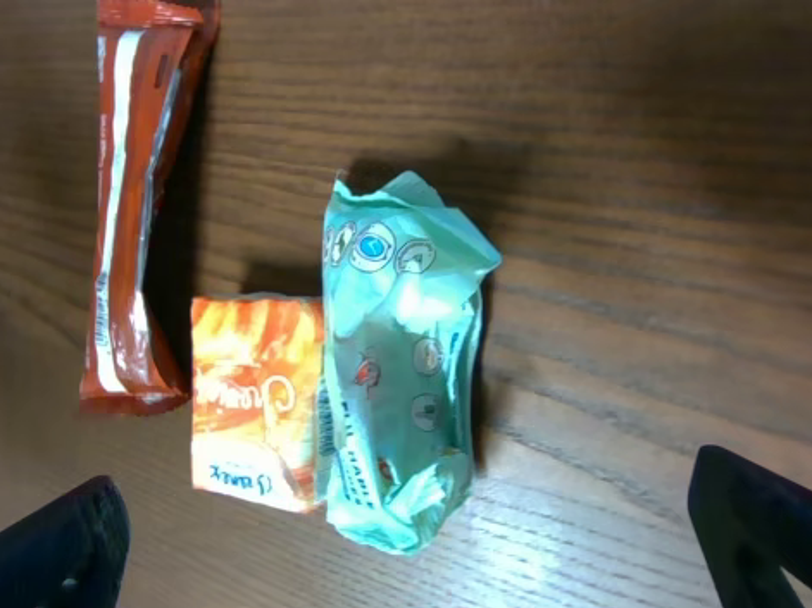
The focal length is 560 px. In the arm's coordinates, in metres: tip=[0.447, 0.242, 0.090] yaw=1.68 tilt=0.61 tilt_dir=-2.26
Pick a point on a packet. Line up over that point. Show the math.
Packet: pixel (409, 257)
Where the gripper would land: (521, 416)
Offset right in the picture ≈ -0.018 m
Offset up in the picture ≈ 0.047 m
Picture right, in the arm's axes = (cos(yaw), sin(yaw)) = (cos(1.68), sin(1.68)) = (-0.109, 0.994)
Picture up, in the arm's axes = (-sin(yaw), cos(yaw)) = (-0.994, -0.109)
Move = offset right * picture right + offset up * picture up = -0.018 * (-0.109, 0.994) + 0.047 * (-0.994, -0.109) = (-0.045, -0.023) m
Target = tip + move = (0.447, 0.242) + (-0.045, -0.023) = (0.402, 0.219) m
Length of the move = sqrt((-0.045)^2 + (-0.023)^2) = 0.051 m
Lined up to begin with (within 0.02 m)? 0.051 >= 0.02, so no
